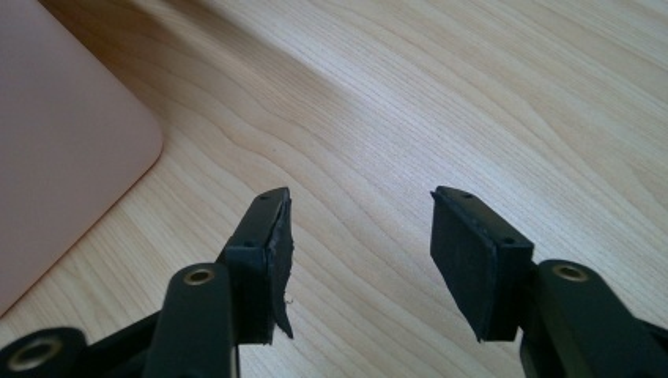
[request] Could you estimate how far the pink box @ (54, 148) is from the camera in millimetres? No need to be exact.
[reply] The depth of the pink box @ (54, 148) is 142 mm.
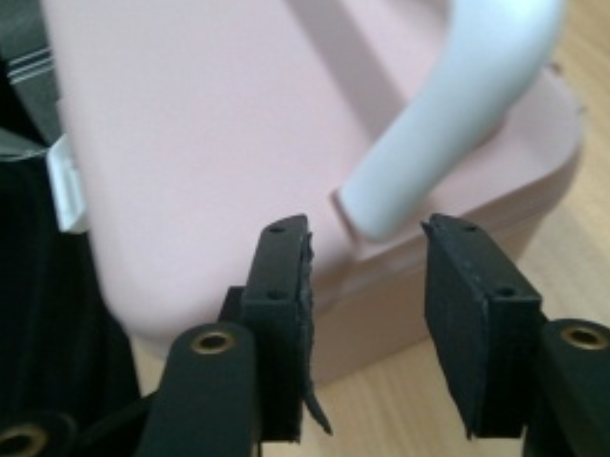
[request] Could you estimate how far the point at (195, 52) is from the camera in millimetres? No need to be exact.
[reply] The depth of the point at (195, 52) is 206 mm.
